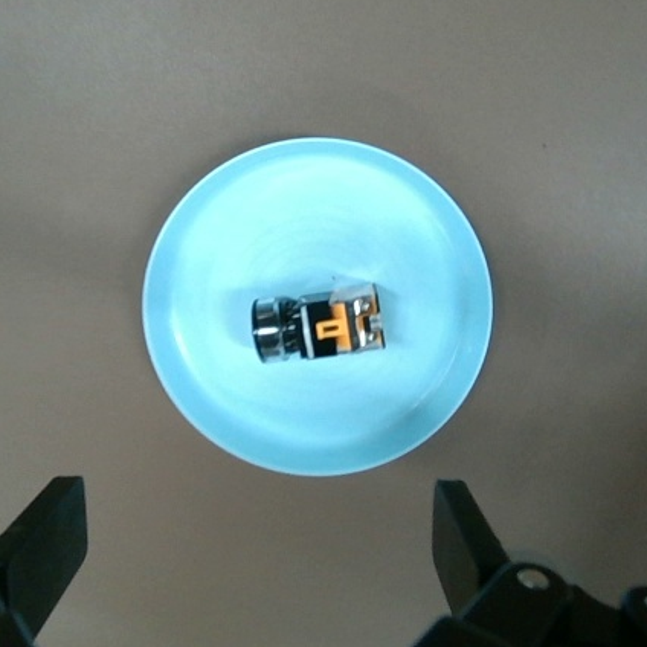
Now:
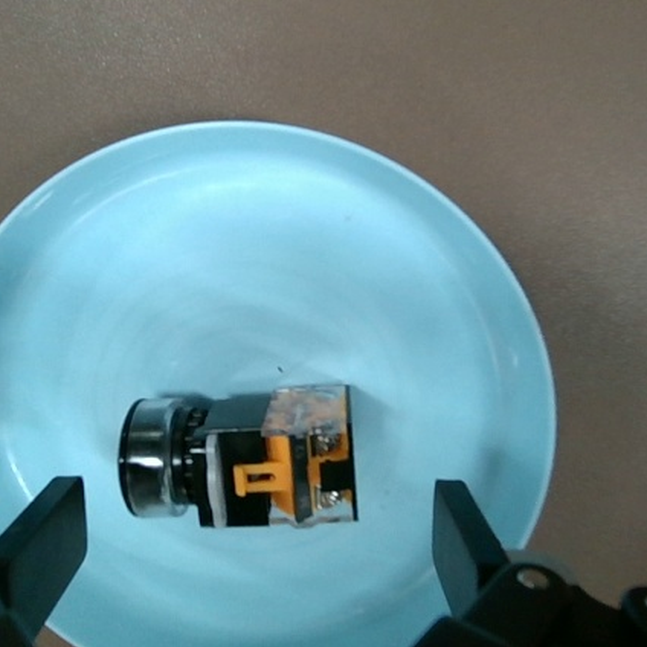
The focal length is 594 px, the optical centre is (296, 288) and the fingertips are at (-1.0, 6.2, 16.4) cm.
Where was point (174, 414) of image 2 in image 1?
[279, 303]
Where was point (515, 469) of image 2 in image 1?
[473, 319]
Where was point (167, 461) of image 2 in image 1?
[279, 328]
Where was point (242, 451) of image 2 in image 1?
[320, 314]
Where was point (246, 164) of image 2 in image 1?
[308, 161]
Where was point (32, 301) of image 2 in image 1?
[190, 251]
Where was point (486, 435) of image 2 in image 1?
[456, 304]
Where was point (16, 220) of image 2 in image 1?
[182, 206]
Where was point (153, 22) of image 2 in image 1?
[248, 86]
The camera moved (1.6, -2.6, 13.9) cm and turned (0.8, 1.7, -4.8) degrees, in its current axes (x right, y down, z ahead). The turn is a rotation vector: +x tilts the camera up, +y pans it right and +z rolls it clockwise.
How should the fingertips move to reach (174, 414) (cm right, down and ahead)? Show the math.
Match in image 1: (279, 303)
Lens distortion: small
With the camera's turn undone = (279, 303) rotated by (-0.8, -1.7, 4.8) degrees = (260, 309)
Parallax in y = 309 - 414 = -105 px
Pixels from centre = 309 - 288 = 21 px
Depth = (focal length * move down - pixels from centre * move ahead) / parallax = (594 * (-2.6) - 21 * 13.9) / (-105) = (-1544.4 - 291.9) / (-105) = -1836.3 / (-105) = 17.5 cm
Right of the camera = (x - centre x) * depth / focal length = (174 - 296) * 17.5 / 594 = -3.6 cm
Down from the camera = (y - centre y) * depth / focal length = (414 - 288) * 17.5 / 594 = 3.7 cm
Offset = (right, down, depth) - fingertips = (-3.6, 3.7, 17.5) - (-1.0, 6.2, 16.4) = (-2.6, -2.5, 1.1) cm
Would the fingertips close on that exact spot? no
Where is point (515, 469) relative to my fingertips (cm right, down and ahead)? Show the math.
Match in image 1: (473, 319)
Lens distortion: small
With the camera's turn undone = (473, 319) rotated by (-0.8, -1.7, 4.8) degrees = (451, 341)
Parallax in y = 341 - 469 = -128 px
Pixels from centre = 341 - 288 = 53 px
Depth = (focal length * move down - pixels from centre * move ahead) / parallax = (594 * (-2.6) - 53 * 13.9) / (-128) = (-1544.4 - 736.7) / (-128) = -2281.1 / (-128) = 17.8 cm
Right of the camera = (x - centre x) * depth / focal length = (515 - 296) * 17.8 / 594 = 6.6 cm
Down from the camera = (y - centre y) * depth / focal length = (469 - 288) * 17.8 / 594 = 5.4 cm
Offset = (right, down, depth) - fingertips = (6.6, 5.4, 17.8) - (-1.0, 6.2, 16.4) = (7.6, -0.8, 1.4) cm
Would the fingertips close on that exact spot? no
